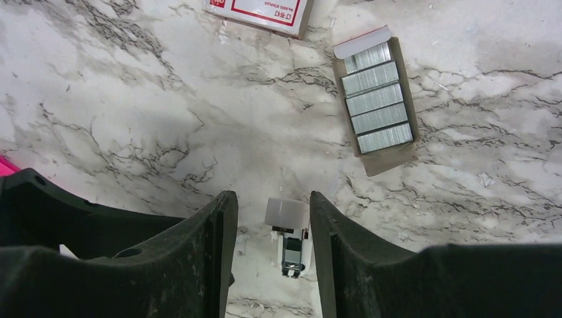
Operator: What distance is the point at column 344, row 144 from the camera at in inches? Round it. Return JSON.
Robot: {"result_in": 8}
Operator: Which of the point at column 427, row 170 and the point at column 50, row 121 is at the greater distance from the camera? Return JSON.
Robot: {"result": "point at column 50, row 121"}
Operator: What's the depth to the point at column 494, row 92 in inches? Round it. Return JSON.
Robot: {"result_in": 7}
